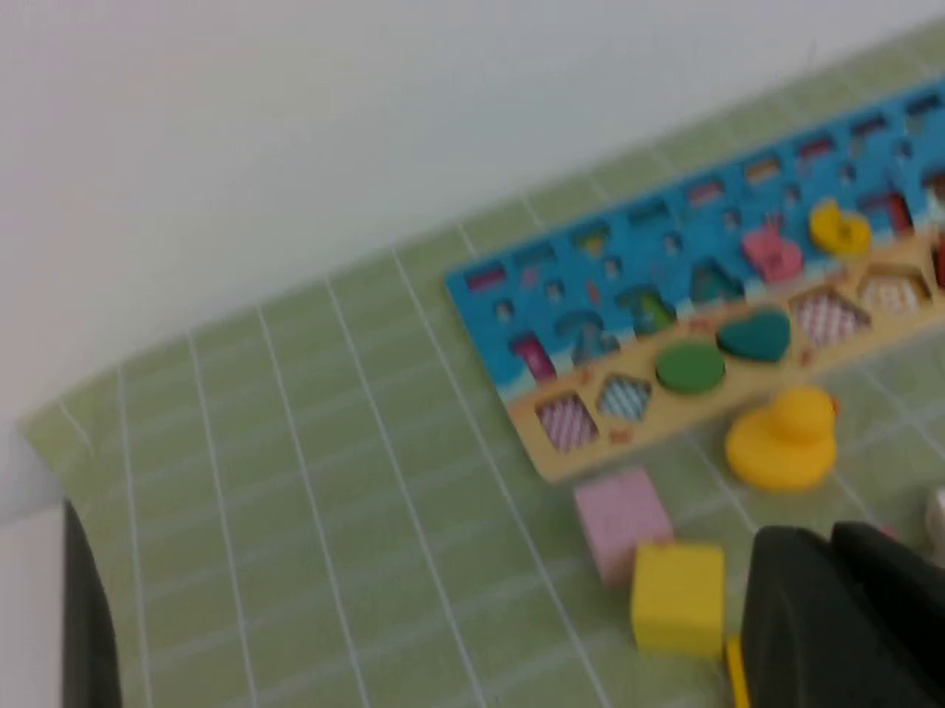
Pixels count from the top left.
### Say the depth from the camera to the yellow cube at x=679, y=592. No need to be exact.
36 centimeters

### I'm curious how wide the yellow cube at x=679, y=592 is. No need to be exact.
4 centimeters

